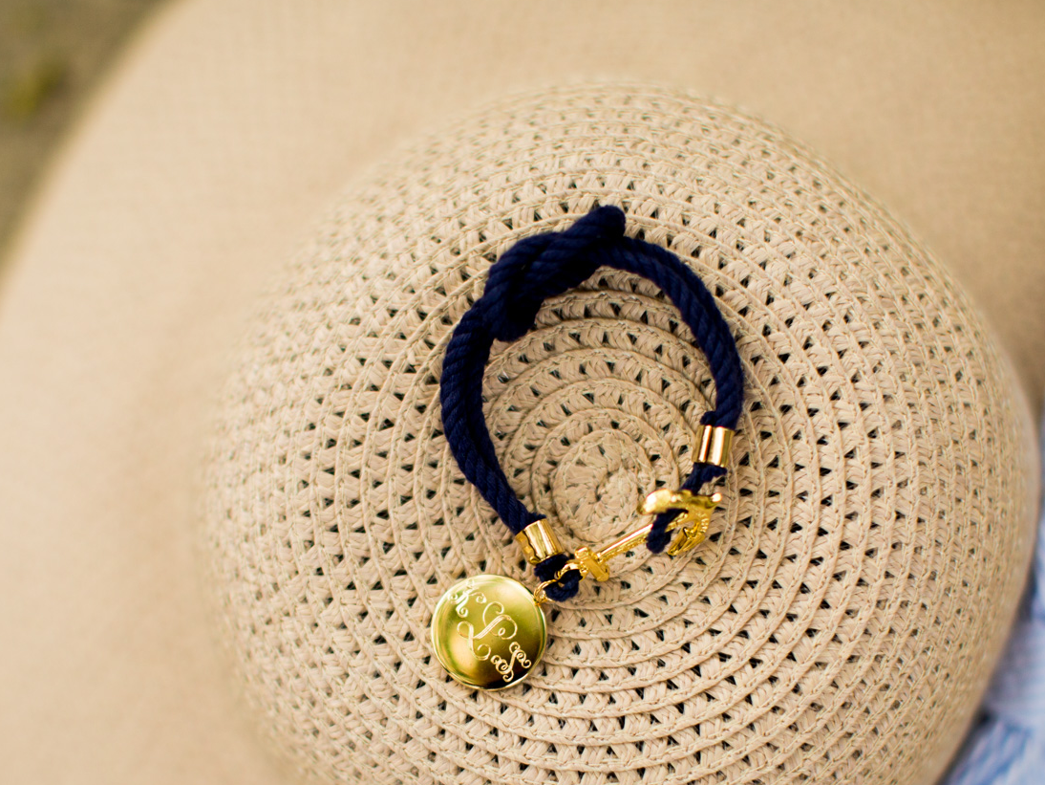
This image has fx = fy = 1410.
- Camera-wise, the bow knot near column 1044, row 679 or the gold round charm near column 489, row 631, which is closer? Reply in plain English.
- The gold round charm is closer to the camera.
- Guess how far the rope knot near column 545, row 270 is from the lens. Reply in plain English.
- Somewhere near 0.28 meters.
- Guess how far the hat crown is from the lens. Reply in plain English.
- That's 0.30 meters.
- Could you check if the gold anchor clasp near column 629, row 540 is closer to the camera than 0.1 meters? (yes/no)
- no
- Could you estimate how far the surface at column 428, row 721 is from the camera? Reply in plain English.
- About 0.30 meters.
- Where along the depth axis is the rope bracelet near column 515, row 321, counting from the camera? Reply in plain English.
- The depth is 0.29 meters.
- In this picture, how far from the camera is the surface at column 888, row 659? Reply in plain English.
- I'd say 0.30 meters.
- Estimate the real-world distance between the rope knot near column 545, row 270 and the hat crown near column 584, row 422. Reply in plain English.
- Roughly 0.04 meters.
